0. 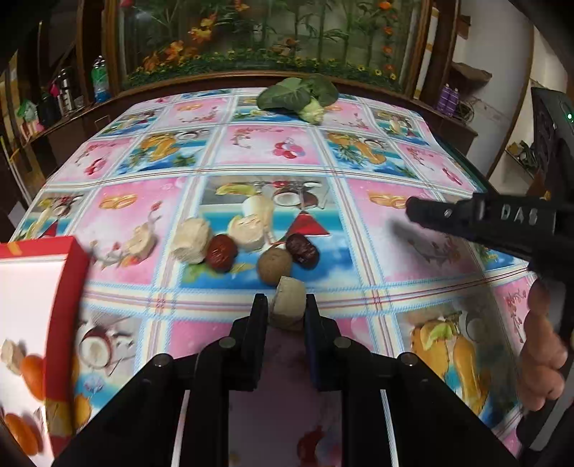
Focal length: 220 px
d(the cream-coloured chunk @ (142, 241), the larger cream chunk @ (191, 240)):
1.7 in.
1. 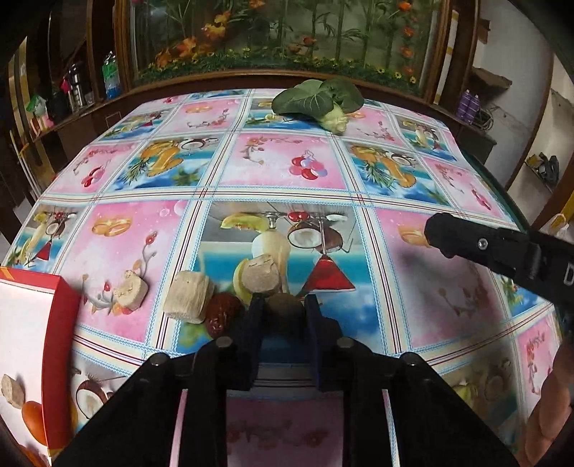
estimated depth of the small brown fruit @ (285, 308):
4.4 in.
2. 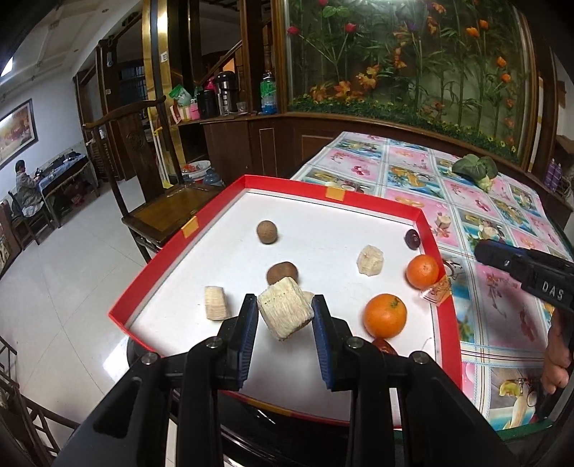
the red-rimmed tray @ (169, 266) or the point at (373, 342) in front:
The point at (373, 342).
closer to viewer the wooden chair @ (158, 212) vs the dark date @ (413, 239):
The dark date.
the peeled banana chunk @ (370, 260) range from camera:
7.6 in.
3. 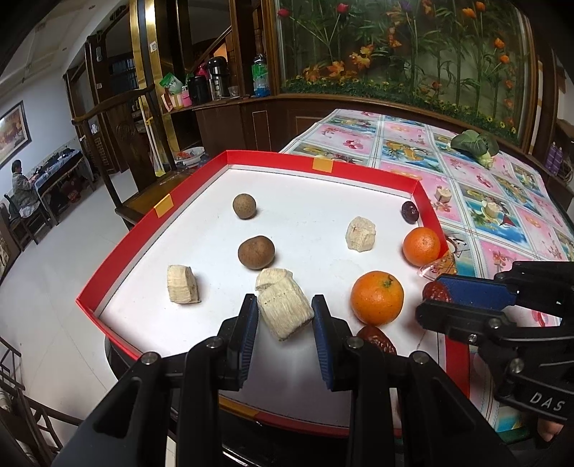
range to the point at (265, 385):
4.0 in.
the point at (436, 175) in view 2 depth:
16.9 in.
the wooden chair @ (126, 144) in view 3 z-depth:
29.0 in.
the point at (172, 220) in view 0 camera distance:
6.6 in.
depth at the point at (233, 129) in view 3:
53.0 in.
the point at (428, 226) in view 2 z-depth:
8.8 in.
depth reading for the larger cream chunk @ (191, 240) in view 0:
5.2 in.
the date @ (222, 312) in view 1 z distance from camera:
4.2 in.
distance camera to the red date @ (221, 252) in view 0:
5.3 in.
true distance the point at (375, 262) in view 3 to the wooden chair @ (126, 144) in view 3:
42.4 in.
